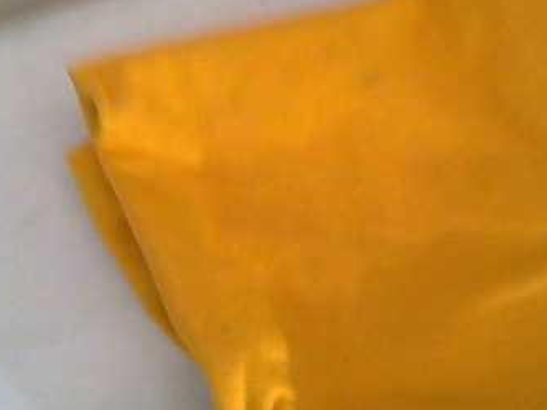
[request] The surface at (350, 155) vs the surface at (279, 15): is the first one nearer the camera?
[reply] Yes.
[request] Distance of the surface at (279, 15) relative to the surface at (50, 125)? Roughly is fine. Answer in a sentence.
[reply] The straight-line distance between the surface at (50, 125) and the surface at (279, 15) is 10 centimetres.
[request] what is distance of the surface at (84, 391) to the camera
Roughly is fine. Answer in a sentence.
[reply] The surface at (84, 391) appears at a camera distance of 23 centimetres.
[request] The surface at (25, 23) closer than 20 centimetres to the lens?
[reply] No.
[request] Range to the surface at (182, 97)? Roughly is fine. Answer in a sentence.
[reply] The estimated depth of the surface at (182, 97) from the camera is 22 centimetres.
[request] how far away is the surface at (195, 18) from the camera in this shot
Roughly is fine. Answer in a sentence.
[reply] Looking through the camera, the surface at (195, 18) is about 27 centimetres away.
[request] Say how far the surface at (195, 18) is from the surface at (350, 155). Roughly is fine. Answer in a sentence.
[reply] distance from the surface at (195, 18) to the surface at (350, 155) is roughly 9 centimetres
